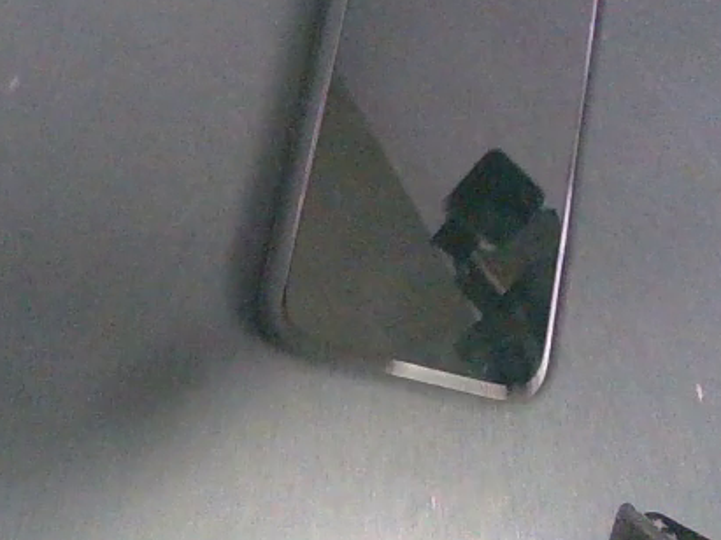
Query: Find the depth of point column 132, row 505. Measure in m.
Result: 0.140
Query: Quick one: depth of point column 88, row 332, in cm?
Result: 14.1
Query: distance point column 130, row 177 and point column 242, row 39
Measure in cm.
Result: 4.4
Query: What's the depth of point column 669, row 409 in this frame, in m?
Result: 0.199
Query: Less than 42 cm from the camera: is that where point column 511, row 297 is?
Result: yes
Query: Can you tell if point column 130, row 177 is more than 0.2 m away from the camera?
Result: no
